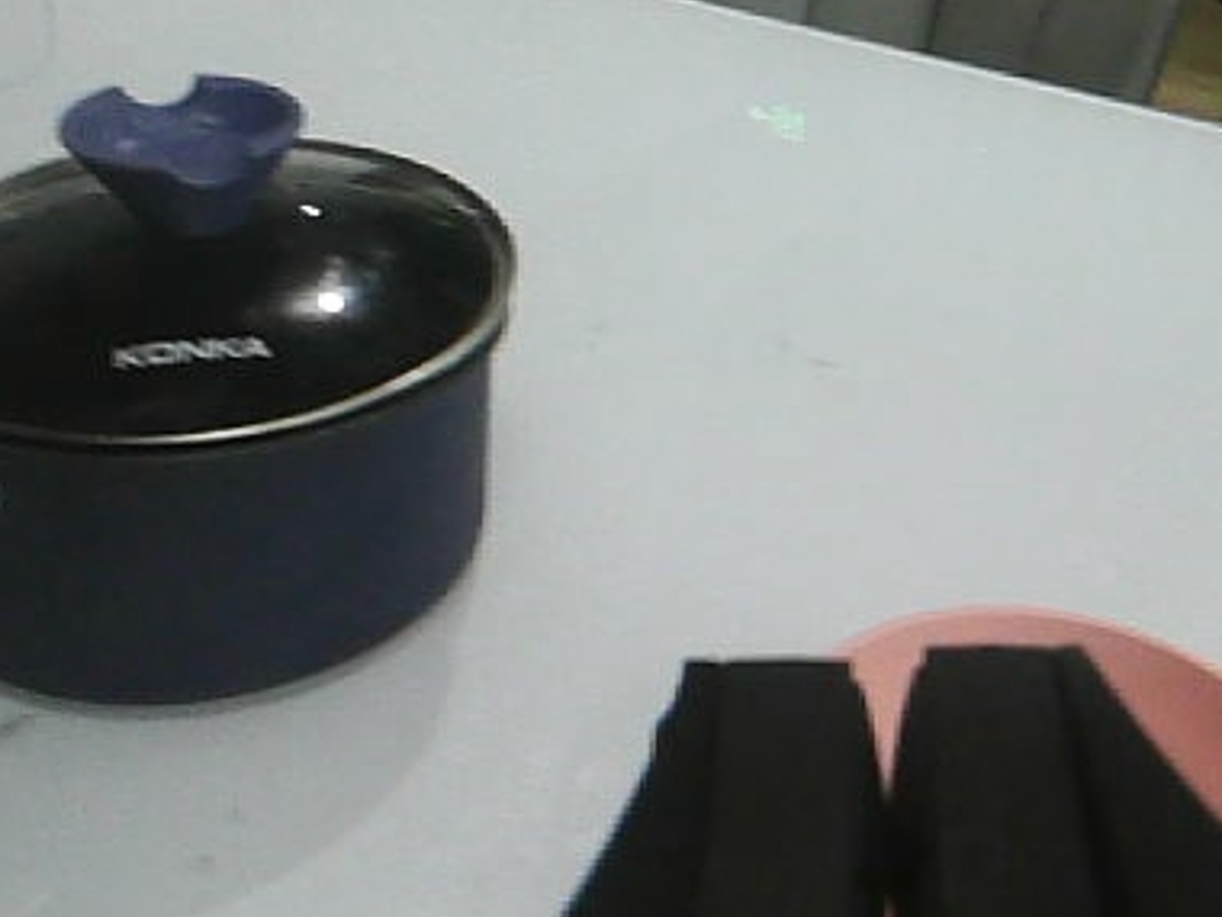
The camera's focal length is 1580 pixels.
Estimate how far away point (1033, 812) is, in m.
0.095
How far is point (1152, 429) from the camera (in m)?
0.616
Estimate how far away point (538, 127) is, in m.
0.820
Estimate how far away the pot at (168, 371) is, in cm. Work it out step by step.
Actual span ≈ 16.9 cm
Edges: (126, 701), (207, 79)
Apparent span = √((207 − 126)² + (701 − 79)²) = 627 px
Distance from the camera = focal length × actual span ÷ apparent span = 1580 × 16.9 ÷ 627 = 42.6 cm
